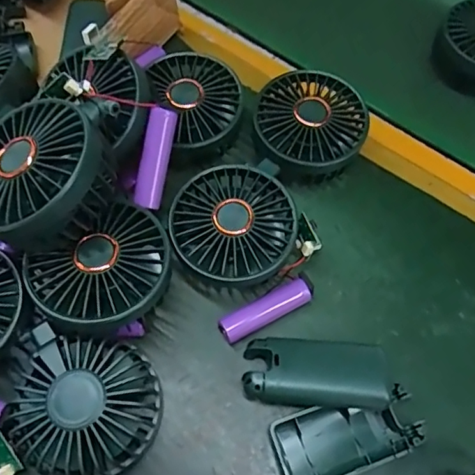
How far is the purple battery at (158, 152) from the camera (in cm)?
33.6
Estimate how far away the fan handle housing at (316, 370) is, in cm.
33.6
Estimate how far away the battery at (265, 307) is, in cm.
35.4
